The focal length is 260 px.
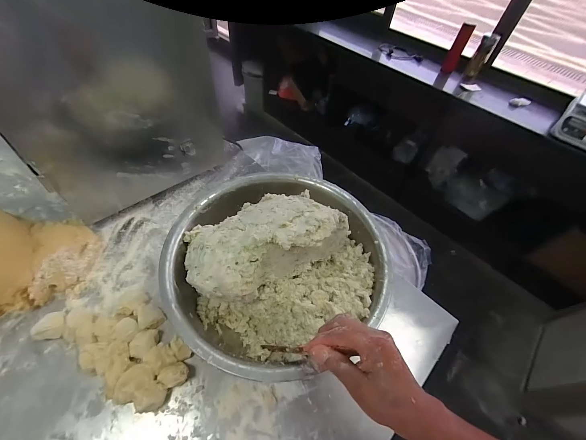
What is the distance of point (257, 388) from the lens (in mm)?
428

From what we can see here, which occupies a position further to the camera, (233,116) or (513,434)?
(233,116)

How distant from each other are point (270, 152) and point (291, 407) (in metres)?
1.136

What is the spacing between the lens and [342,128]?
2180 mm

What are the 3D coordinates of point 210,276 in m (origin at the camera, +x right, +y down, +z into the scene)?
(-0.120, 0.082, 0.381)

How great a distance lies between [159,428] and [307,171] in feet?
3.675

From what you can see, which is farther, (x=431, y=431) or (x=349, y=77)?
(x=349, y=77)

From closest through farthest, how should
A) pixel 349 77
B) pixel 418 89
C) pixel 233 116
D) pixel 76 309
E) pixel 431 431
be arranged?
1. pixel 431 431
2. pixel 76 309
3. pixel 418 89
4. pixel 349 77
5. pixel 233 116

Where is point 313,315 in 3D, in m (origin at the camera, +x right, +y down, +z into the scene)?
(0.032, 0.149, 0.406)

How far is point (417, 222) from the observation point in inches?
63.27

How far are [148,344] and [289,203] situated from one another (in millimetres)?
338

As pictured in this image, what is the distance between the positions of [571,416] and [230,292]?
165.8 centimetres

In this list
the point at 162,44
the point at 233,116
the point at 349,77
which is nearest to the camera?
the point at 162,44

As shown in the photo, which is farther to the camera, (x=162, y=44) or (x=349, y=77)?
(x=349, y=77)

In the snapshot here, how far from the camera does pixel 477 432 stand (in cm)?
27.5

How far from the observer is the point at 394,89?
1.742 m

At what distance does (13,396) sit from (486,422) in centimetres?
167.7

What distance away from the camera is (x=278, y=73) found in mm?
2368

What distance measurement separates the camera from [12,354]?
436mm

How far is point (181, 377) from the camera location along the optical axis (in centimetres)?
40.8

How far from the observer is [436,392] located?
47.31 inches

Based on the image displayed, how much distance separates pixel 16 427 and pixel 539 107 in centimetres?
211.9

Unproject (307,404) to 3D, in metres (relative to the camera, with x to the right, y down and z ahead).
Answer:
(0.024, 0.297, 0.420)
